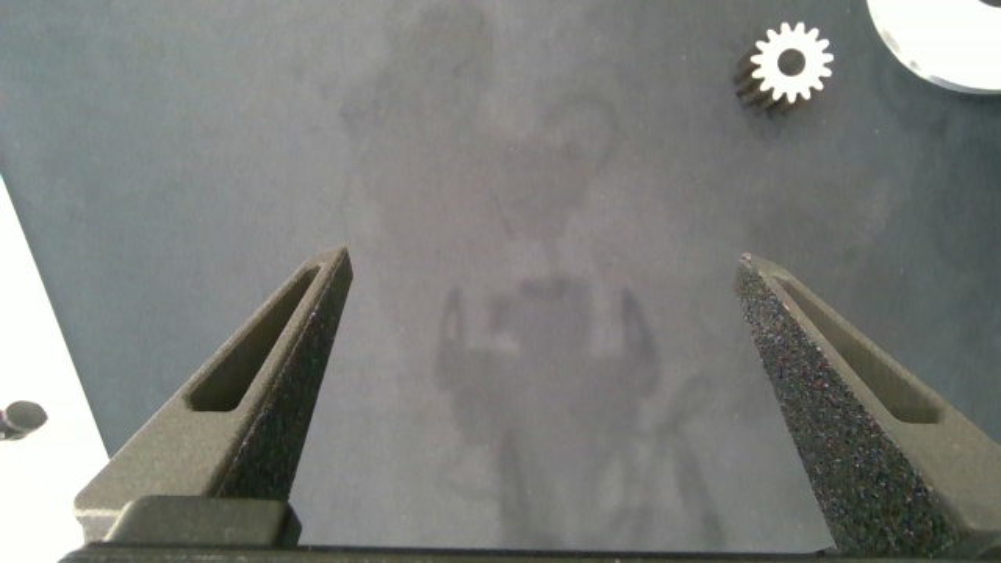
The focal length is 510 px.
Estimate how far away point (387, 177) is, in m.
0.311
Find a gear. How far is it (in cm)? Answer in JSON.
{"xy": [784, 69], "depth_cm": 27.8}
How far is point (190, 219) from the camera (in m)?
0.318
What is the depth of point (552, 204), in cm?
30.5
